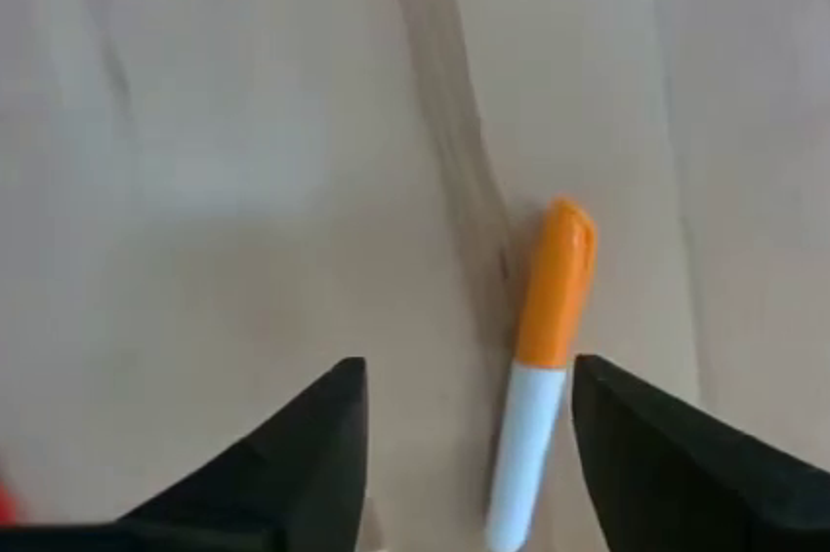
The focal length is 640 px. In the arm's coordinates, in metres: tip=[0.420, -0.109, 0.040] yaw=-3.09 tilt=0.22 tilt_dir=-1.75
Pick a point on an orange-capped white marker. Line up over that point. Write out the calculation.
Orange-capped white marker: pixel (563, 268)
Going straight down, the gripper lands at: (455, 335)
Gap right in the image ≈ 0.023 m
Gap up in the image ≈ 0.018 m
Image right, in the arm's axes = (cos(yaw), sin(yaw)) = (cos(-3.09), sin(-3.09)) = (-0.999, -0.052)
Image up, in the arm's axes = (-sin(yaw), cos(yaw)) = (0.052, -0.999)
Move = gap right × image right + gap up × image up = 0.023 × (-0.999, -0.052) + 0.018 × (0.052, -0.999) = (-0.022, -0.019) m
Goal = tip + move = (0.420, -0.109) + (-0.022, -0.019) = (0.398, -0.128) m
Length of the move = √((-0.022)² + (-0.019)²) = 0.029 m
Lined up to begin with (within 0.02 m)? 0.029 ≥ 0.02, so no
